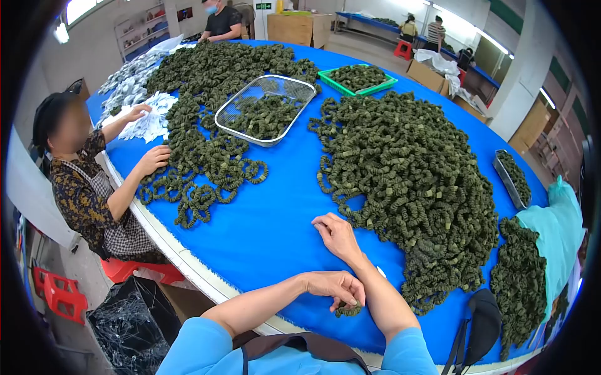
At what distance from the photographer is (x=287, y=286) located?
0.346 metres

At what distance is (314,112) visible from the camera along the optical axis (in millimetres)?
722

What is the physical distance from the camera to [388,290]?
0.331 meters

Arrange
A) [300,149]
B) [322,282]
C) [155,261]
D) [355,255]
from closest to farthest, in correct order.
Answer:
[322,282], [355,255], [300,149], [155,261]

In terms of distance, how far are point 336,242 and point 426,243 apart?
231 millimetres

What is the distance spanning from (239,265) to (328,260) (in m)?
0.214

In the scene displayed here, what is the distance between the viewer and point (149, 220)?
1.454 feet

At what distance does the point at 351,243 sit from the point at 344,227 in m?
0.039

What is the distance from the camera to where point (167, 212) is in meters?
0.461

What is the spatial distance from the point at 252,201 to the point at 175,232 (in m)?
0.241

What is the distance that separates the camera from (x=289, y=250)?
44.2 cm

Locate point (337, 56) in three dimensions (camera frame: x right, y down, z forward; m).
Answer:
(0.266, -0.942, 1.183)

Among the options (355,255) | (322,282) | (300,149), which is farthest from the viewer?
(300,149)

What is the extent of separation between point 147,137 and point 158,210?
0.424 m

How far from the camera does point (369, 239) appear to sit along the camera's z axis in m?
0.458

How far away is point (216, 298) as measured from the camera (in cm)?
36.2

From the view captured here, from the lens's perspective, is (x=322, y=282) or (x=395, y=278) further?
(x=395, y=278)

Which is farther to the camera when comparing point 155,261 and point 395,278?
point 155,261

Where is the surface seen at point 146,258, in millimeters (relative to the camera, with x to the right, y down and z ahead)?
(-742, 359, 642)

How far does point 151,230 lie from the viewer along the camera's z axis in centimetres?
42.7

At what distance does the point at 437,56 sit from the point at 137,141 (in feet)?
13.703

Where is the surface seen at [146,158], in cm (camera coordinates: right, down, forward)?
(-52.4, -8.3, 48.8)
